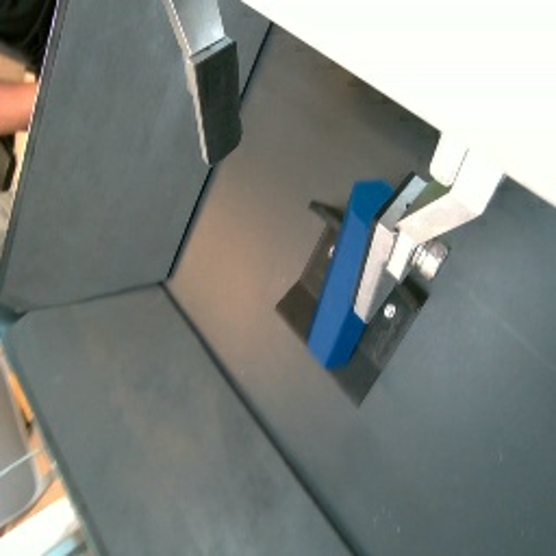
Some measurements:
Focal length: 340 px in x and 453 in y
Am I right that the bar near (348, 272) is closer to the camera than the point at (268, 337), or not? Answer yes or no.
Yes.
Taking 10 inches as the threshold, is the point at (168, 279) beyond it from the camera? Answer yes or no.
Yes.
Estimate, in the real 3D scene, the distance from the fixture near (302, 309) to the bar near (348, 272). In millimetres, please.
121 millimetres.
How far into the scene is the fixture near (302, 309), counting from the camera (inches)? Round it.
15 inches.
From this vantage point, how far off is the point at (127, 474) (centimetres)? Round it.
41 centimetres.
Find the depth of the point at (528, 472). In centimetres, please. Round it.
30 centimetres.
